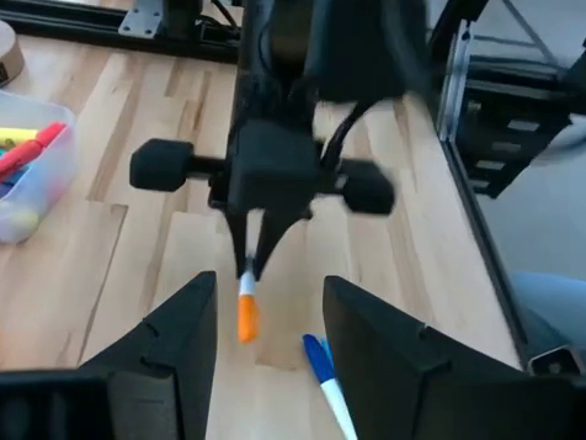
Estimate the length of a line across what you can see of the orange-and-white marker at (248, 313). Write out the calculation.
Real size ≈ 5.8 cm
Edge pixels: (248, 269), (248, 342)
Apparent size = 342 - 269 = 73 px
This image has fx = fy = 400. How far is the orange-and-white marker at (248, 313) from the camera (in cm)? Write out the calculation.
Depth = focal length × real size / apparent size = 400 × 5.8 / 73 = 31.8 cm
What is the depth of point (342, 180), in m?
0.280
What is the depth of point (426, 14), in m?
0.189
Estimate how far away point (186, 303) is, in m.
0.085
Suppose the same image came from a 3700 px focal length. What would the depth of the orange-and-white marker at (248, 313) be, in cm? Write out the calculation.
Depth = focal length × real size / apparent size = 3700 × 5.8 / 73 = 294.0 cm
